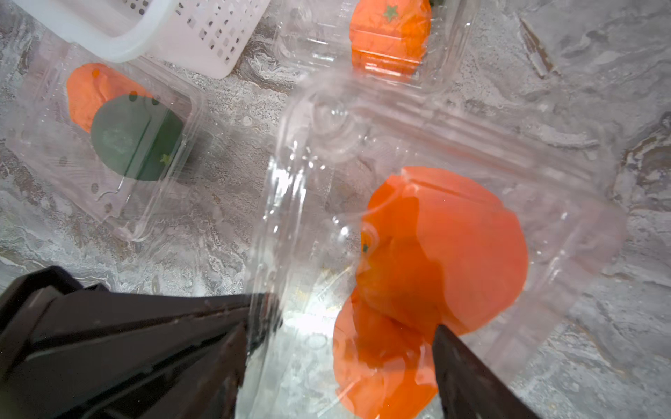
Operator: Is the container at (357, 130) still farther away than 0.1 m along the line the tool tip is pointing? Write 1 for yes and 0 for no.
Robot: 1
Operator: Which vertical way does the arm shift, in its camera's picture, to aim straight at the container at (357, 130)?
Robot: up
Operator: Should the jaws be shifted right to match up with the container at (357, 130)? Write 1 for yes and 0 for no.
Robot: 1
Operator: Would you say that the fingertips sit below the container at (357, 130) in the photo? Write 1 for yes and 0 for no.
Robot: 1
